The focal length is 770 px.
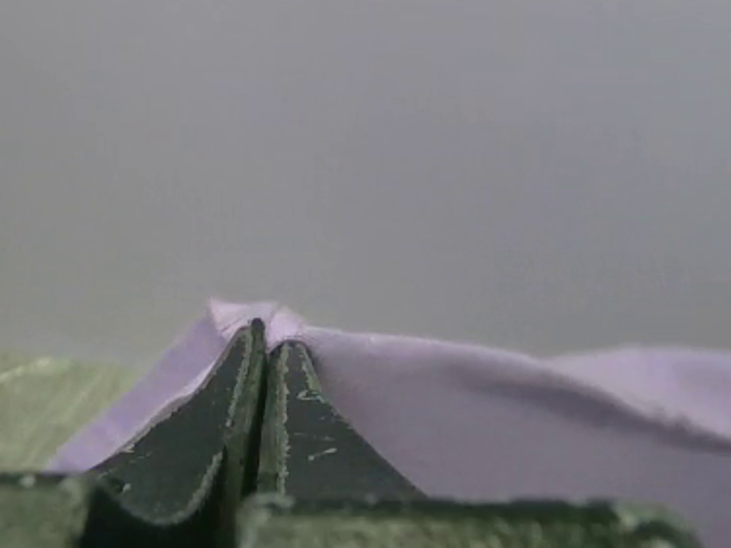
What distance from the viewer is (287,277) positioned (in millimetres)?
632

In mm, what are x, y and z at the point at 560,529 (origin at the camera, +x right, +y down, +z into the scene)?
(8, 11, 34)

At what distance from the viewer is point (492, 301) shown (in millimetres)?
655

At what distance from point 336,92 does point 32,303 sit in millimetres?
344

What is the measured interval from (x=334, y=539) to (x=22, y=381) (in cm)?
71.4

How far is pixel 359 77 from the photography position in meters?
0.493

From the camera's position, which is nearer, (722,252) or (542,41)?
(542,41)

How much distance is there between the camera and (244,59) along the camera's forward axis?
48.2 cm

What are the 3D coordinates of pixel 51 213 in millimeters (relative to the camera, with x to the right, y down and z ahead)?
(-244, -47, 575)

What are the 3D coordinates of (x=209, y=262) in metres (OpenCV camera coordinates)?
(-0.128, -0.010, 0.617)

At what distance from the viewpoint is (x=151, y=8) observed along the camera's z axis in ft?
1.492

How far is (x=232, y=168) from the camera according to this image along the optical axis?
0.547 metres

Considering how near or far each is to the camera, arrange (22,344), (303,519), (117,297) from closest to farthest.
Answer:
(303,519)
(117,297)
(22,344)

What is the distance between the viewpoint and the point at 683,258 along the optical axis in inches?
24.44

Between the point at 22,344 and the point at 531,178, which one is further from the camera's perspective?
the point at 22,344

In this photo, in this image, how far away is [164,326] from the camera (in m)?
0.675

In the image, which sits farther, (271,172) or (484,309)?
(484,309)

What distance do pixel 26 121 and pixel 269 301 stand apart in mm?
245

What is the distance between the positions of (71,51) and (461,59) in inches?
9.85

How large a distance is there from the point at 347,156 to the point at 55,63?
0.678 feet

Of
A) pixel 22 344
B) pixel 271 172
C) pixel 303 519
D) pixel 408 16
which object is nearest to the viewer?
pixel 303 519

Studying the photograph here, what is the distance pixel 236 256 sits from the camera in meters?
0.611

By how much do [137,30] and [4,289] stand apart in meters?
0.294
